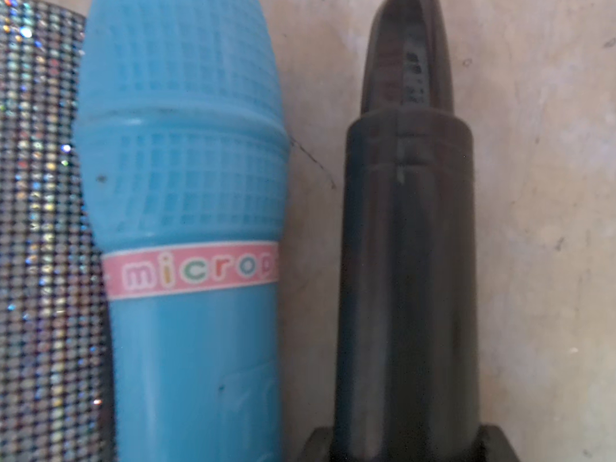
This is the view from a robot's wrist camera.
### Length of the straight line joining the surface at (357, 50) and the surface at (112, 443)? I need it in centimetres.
~11.3 cm

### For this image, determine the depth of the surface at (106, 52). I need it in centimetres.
~9.1 cm

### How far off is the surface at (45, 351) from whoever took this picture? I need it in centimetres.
~9.8 cm

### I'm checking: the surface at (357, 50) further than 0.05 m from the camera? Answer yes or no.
Yes

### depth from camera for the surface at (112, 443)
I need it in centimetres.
~10.1 cm

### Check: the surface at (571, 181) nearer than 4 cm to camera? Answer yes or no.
No

